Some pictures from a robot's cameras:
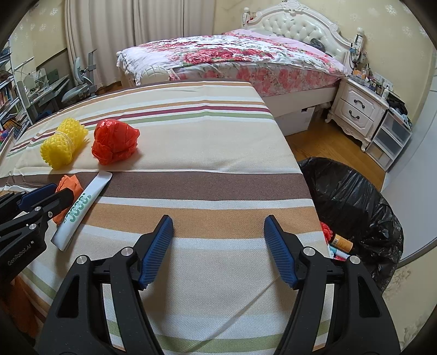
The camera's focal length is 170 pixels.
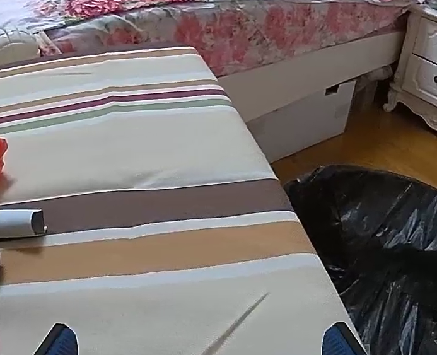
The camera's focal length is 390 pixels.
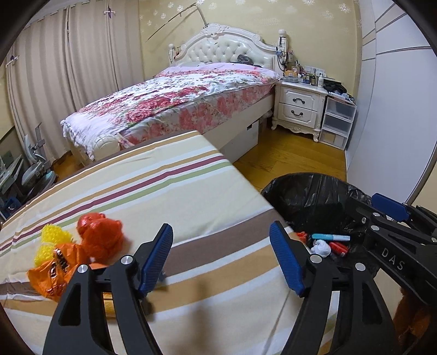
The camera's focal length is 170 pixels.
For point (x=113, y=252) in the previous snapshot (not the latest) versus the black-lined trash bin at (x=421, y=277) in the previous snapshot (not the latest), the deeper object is the black-lined trash bin at (x=421, y=277) in the previous snapshot (not the latest).
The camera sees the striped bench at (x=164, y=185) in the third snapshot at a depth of 8.9 inches.
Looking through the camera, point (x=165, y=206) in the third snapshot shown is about 7.8 inches away.
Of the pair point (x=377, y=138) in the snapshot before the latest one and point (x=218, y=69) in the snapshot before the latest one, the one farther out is point (x=377, y=138) in the snapshot before the latest one.
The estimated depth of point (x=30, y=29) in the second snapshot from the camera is 21.7 inches.
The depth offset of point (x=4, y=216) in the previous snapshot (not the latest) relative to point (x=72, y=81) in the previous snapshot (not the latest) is -6.4 inches.
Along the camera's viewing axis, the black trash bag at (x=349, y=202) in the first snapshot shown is 10.0 inches out.
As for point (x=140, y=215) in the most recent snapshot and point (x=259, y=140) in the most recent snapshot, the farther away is point (x=259, y=140) in the most recent snapshot.
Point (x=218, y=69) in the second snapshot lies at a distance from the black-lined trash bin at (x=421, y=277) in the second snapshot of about 26.7 inches.
